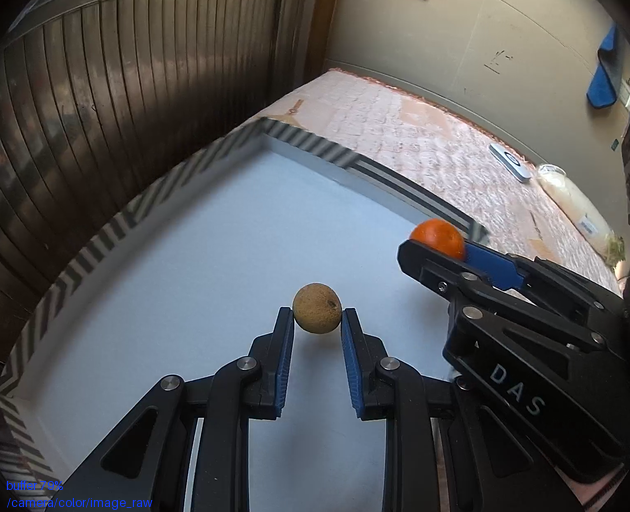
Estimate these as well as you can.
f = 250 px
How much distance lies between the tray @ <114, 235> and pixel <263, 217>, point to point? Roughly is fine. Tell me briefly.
The distance from the tray @ <114, 235> to pixel <263, 217> is 5 in.
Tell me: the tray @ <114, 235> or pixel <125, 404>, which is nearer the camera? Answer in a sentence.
Between the tray @ <114, 235> and pixel <125, 404>, the lens is nearest to pixel <125, 404>.
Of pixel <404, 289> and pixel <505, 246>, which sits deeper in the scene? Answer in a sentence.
Measured from the camera, the farther of pixel <404, 289> and pixel <505, 246> is pixel <505, 246>.
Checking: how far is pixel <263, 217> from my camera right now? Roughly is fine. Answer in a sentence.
In this image, the depth of pixel <263, 217> is roughly 7 in.
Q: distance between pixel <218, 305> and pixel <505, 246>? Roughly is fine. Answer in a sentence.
The segment joining pixel <218, 305> and pixel <505, 246> has a length of 11 in.
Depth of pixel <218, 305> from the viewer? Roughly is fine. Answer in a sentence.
Seen from the camera, pixel <218, 305> lies at a depth of 6 in.
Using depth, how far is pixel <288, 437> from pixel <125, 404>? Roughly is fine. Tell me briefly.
The 3D distance between pixel <288, 437> and pixel <125, 404> comes to 4 in.
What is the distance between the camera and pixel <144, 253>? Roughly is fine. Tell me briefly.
The image puts pixel <144, 253> at a depth of 6 in.
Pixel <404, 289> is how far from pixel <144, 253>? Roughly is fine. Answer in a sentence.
The direct distance between pixel <144, 253> and pixel <404, 289> works out to 7 in.
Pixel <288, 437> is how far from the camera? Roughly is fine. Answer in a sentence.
From where the picture was taken, pixel <288, 437> is about 4 in away.
